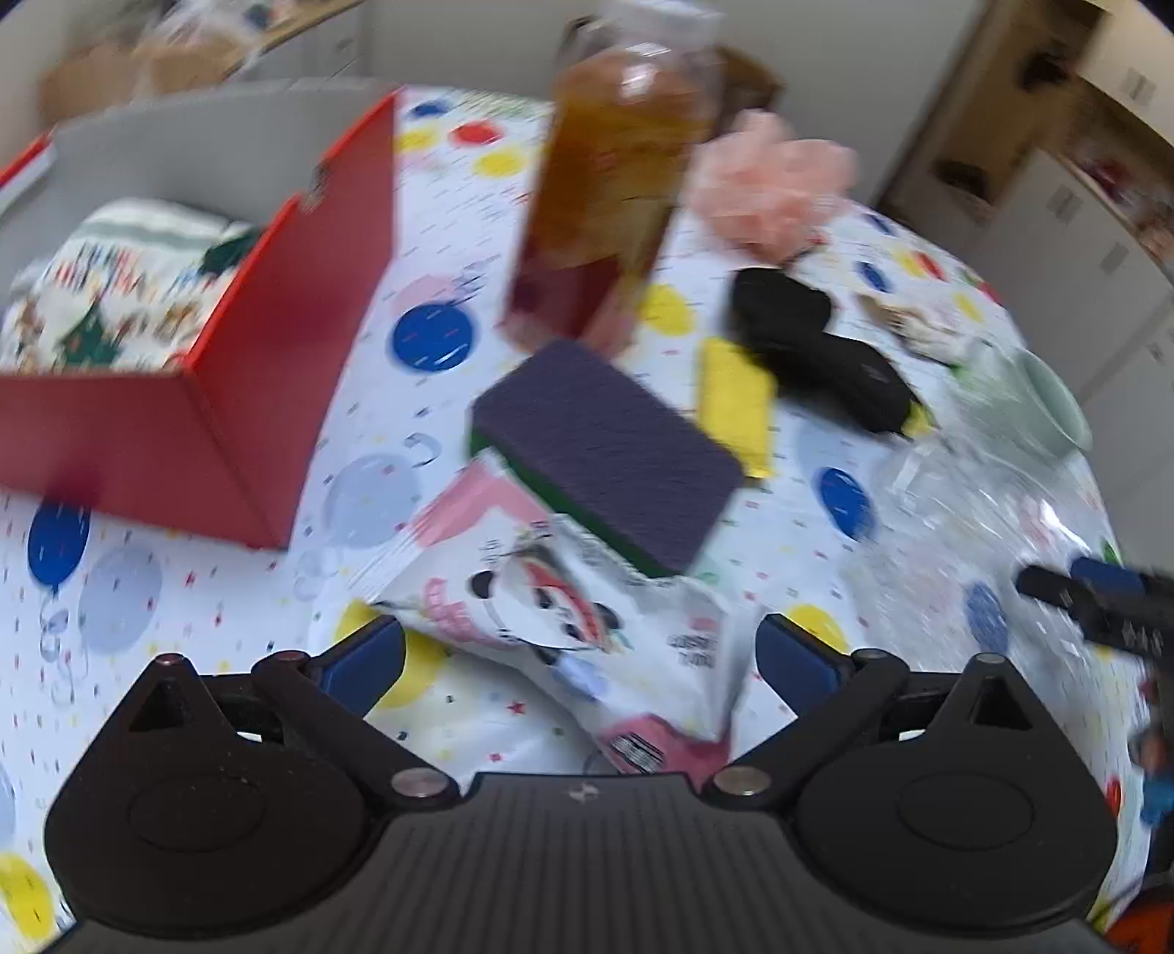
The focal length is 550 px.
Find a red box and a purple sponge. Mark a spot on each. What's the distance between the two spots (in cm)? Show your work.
Red box: pixel (205, 445), depth: about 12.9 cm
Purple sponge: pixel (613, 459), depth: about 21.3 cm
Gap across the image: about 11.9 cm
Depth gap = 21.3 - 12.9 = 8.4 cm
Total distance = sqrt(gap across the image^2 + depth gap^2) = sqrt(11.9^2 + 8.4^2) = 14.6 cm
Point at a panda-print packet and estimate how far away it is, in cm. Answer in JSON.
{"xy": [646, 660], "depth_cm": 15.5}
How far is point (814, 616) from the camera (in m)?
0.229
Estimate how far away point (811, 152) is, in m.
0.332
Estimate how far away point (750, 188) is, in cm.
33.2
